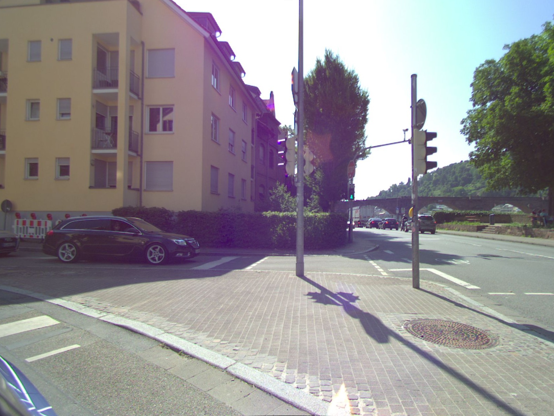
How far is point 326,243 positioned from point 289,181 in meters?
25.7

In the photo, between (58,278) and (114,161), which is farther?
(114,161)

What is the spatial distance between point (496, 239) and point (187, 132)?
20.3 m

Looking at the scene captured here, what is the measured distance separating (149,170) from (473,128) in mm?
27873

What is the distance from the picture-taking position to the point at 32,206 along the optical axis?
1696 centimetres

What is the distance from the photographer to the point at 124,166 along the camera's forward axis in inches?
644

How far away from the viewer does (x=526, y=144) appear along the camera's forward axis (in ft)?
94.9

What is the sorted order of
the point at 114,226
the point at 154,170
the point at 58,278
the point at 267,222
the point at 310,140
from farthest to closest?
the point at 310,140, the point at 154,170, the point at 267,222, the point at 114,226, the point at 58,278

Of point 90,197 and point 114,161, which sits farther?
point 114,161

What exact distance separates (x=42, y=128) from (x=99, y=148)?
8.64 ft

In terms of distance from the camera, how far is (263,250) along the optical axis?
15247 millimetres

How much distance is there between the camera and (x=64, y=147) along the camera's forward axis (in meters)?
16.8

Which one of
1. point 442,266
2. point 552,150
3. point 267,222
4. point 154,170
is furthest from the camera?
point 552,150

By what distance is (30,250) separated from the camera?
14.4m

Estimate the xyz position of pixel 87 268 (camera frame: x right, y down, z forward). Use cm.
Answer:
(-480, 149, 898)

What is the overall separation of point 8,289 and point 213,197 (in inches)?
484

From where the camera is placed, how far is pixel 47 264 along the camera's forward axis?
34.3ft

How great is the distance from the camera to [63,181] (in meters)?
16.7

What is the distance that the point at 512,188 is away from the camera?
106 ft

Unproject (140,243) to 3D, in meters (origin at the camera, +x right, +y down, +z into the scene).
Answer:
(-4.09, 1.03, 10.57)

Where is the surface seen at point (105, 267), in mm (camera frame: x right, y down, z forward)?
(-4884, 1635, 10046)

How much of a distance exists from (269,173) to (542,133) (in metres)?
22.6

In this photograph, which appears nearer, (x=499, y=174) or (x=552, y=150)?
(x=552, y=150)
